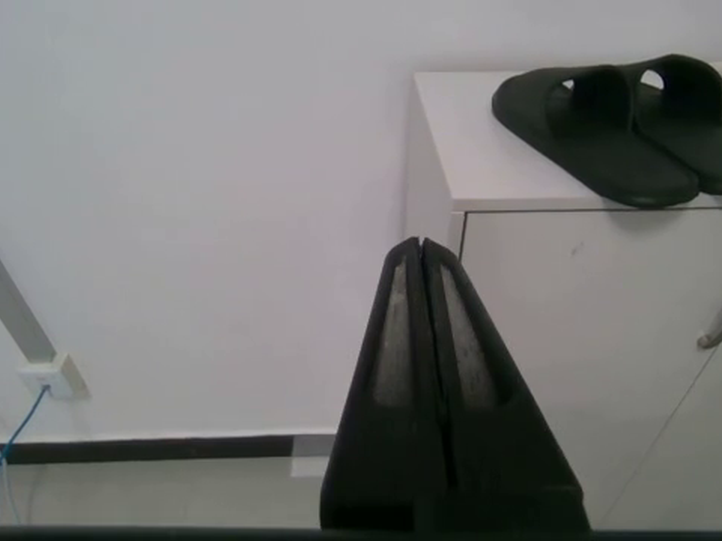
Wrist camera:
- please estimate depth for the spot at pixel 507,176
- 0.292 m
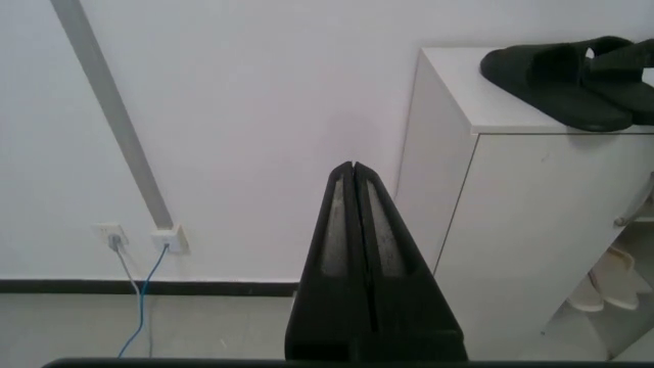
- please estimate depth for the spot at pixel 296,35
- 0.480 m
